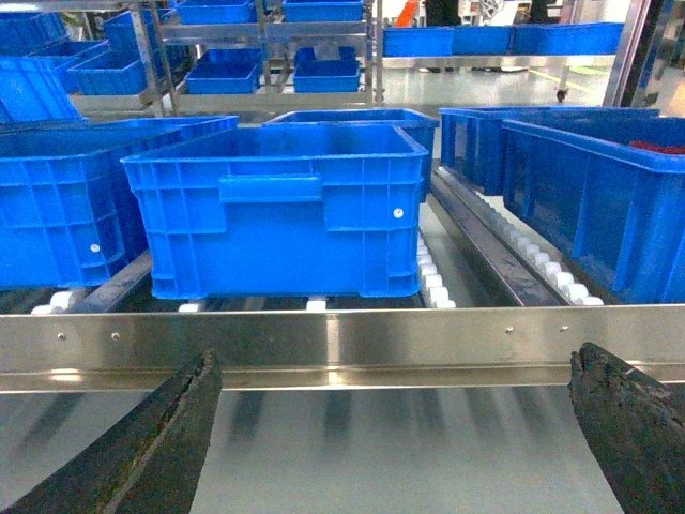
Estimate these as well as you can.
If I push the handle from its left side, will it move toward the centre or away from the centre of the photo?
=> toward the centre
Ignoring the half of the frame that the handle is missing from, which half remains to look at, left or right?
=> left
